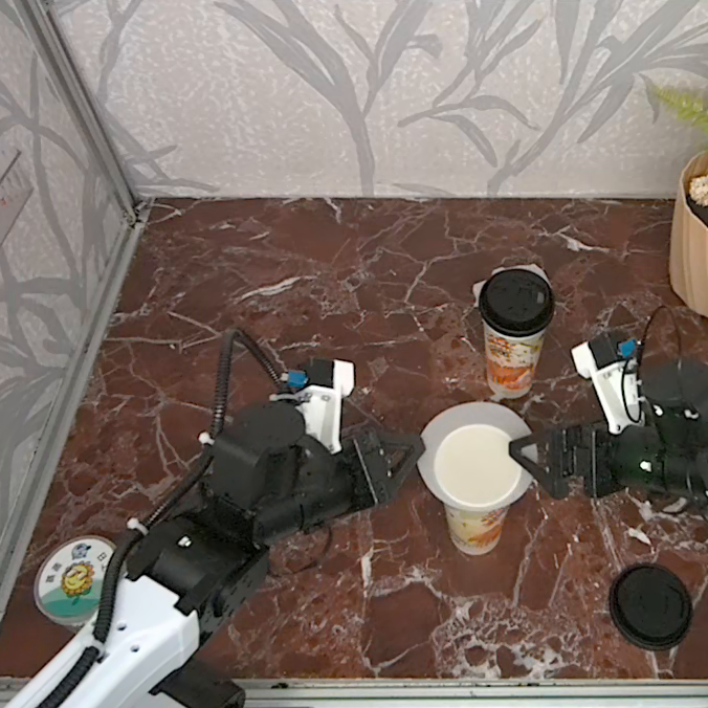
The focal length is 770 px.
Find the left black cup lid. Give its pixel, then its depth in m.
(512, 302), 0.881 m
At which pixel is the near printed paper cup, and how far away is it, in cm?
(513, 359), 92.0 cm
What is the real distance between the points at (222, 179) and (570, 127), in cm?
56.0
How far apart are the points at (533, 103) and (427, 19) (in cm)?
20.6
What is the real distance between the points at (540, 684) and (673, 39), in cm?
82.1
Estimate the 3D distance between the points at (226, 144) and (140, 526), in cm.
71.6
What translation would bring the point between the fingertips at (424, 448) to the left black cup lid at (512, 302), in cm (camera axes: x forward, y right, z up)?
11.2, 9.5, 14.1
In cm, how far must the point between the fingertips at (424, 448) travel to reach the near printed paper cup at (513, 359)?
19.4
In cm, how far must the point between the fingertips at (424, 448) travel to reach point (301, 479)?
14.7
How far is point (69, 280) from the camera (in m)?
1.116
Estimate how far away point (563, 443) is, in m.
0.689
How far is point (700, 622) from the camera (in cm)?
83.2
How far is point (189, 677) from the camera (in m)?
0.672
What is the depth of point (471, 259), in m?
1.162
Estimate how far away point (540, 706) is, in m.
0.789
